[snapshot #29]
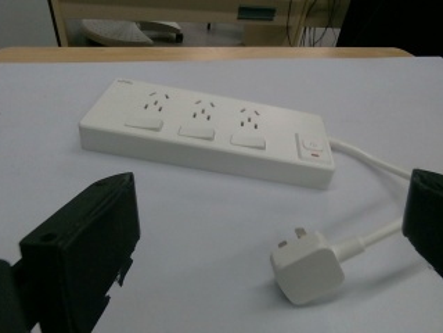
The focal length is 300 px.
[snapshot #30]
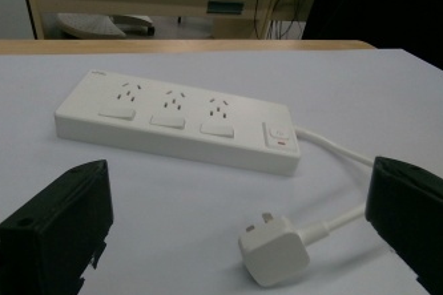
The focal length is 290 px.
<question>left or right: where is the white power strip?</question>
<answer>Left</answer>
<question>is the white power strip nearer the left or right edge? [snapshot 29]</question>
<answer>Left</answer>
